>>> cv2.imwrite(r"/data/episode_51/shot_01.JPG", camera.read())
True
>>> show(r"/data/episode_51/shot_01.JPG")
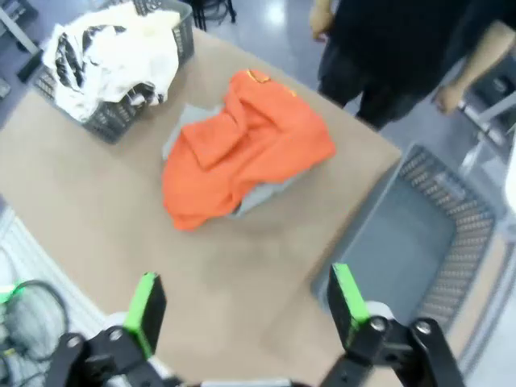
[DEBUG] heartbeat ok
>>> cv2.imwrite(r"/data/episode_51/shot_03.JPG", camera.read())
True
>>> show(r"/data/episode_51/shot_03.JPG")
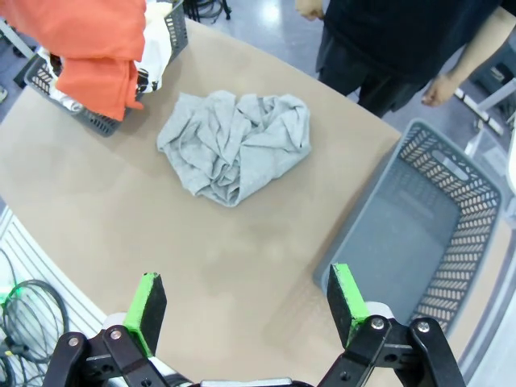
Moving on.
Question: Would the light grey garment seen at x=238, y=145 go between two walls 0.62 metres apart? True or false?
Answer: True.

